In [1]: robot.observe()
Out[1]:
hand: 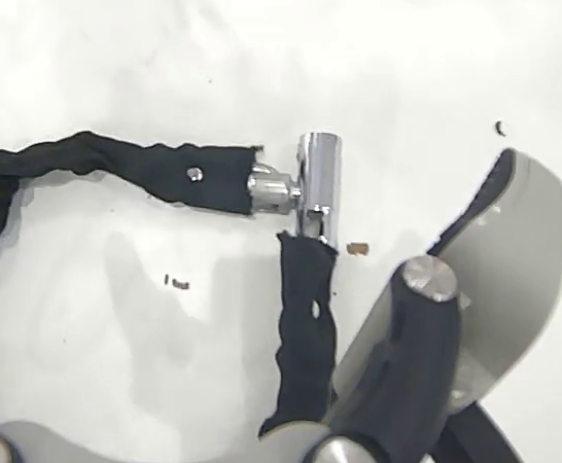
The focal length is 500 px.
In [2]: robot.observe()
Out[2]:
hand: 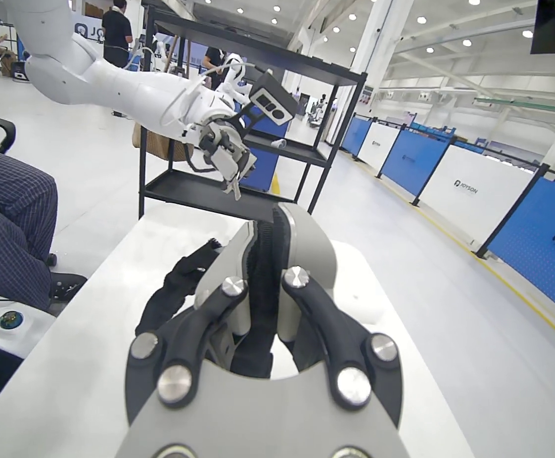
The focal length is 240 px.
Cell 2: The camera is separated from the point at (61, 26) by 0.31 m.
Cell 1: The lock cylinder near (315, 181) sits 0.22 m from the camera.
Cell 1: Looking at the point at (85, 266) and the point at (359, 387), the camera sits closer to the point at (359, 387).
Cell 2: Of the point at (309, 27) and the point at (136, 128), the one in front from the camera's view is the point at (136, 128).
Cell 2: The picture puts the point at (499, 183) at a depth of 2.80 m.
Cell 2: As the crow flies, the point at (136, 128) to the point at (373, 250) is 2.02 m.
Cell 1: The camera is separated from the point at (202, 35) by 0.24 m.
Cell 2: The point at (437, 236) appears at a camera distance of 3.06 m.
